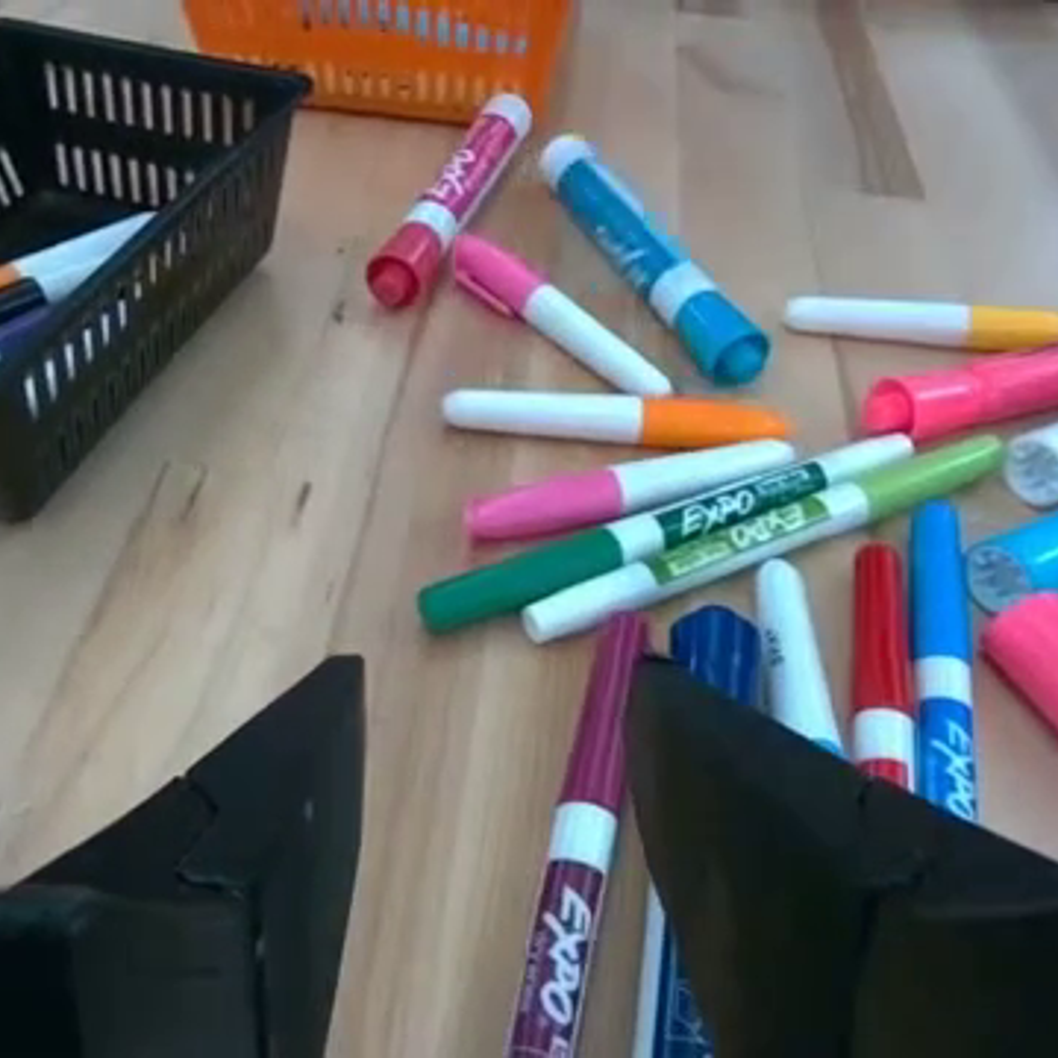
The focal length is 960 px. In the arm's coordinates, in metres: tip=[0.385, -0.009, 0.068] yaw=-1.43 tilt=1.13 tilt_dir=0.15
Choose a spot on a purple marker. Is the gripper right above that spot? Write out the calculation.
Purple marker: at (571, 865)
Where the gripper would land: (482, 959)
Error right in the image ≈ 0.016 m
Error up in the image ≈ 0.012 m
Image right, in the arm's axes = (cos(yaw), sin(yaw)) = (cos(-1.43), sin(-1.43)) = (0.140, -0.990)
Image up, in the arm's axes = (-sin(yaw), cos(yaw)) = (0.990, 0.140)
Move = error right × image right + error up × image up = 0.016 × (0.140, -0.990) + 0.012 × (0.990, 0.140) = (0.014, -0.014) m
Goal = tip + move = (0.385, -0.009) + (0.014, -0.014) = (0.399, -0.023) m
Distance to move = √(0.014² + (-0.014)²) = 0.01980 m
Lined up (within 0.02 m)? 0.01980 < 0.02, so yes
